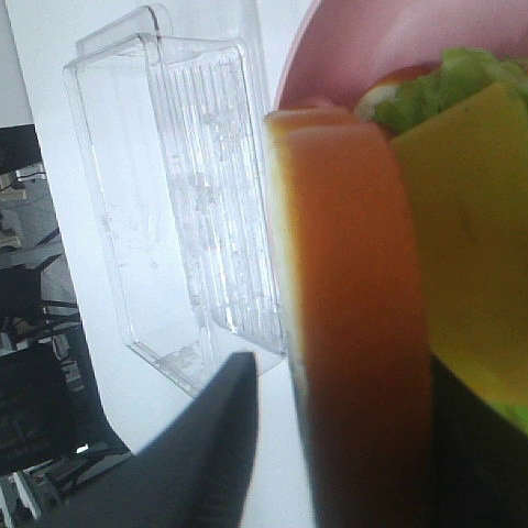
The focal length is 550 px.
| finger-to-cheese at (x=517, y=327) gap | 5.5 cm. |
